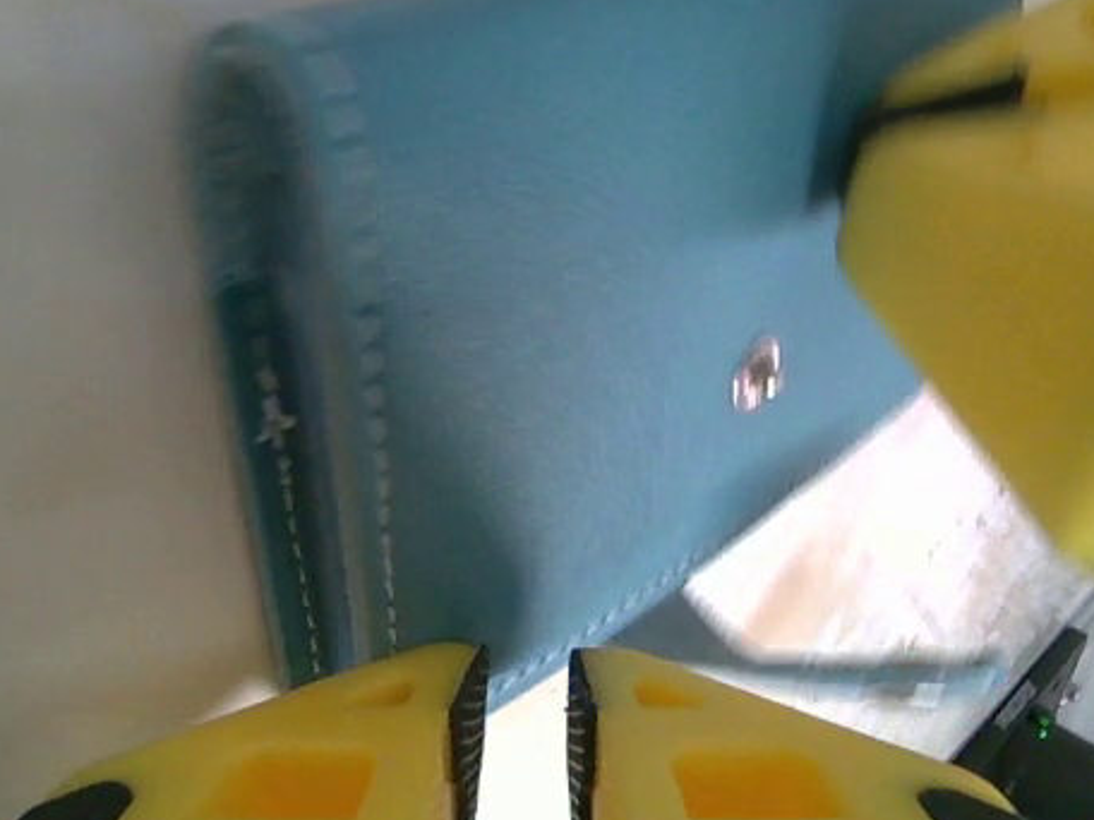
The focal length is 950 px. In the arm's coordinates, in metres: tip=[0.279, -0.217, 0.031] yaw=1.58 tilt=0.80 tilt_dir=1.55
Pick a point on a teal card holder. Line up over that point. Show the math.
Teal card holder: pixel (555, 291)
Where the gripper would land: (497, 671)
Error right in the image ≈ 0.007 m
Error up in the image ≈ 0.040 m
Image right, in the arm's axes = (cos(yaw), sin(yaw)) = (cos(1.58), sin(1.58)) = (-0.009, 1.000)
Image up, in the arm's axes = (-sin(yaw), cos(yaw)) = (-1.000, -0.009)
Move = error right × image right + error up × image up = 0.007 × (-0.009, 1.000) + 0.040 × (-1.000, -0.009) = (-0.040, 0.007) m
Target = tip + move = (0.279, -0.217) + (-0.040, 0.007) = (0.239, -0.210) m
Distance to move = √((-0.040)² + 0.007²) = 0.041 m
Lined up to begin with (within 0.02 m)? 0.041 ≥ 0.02, so no
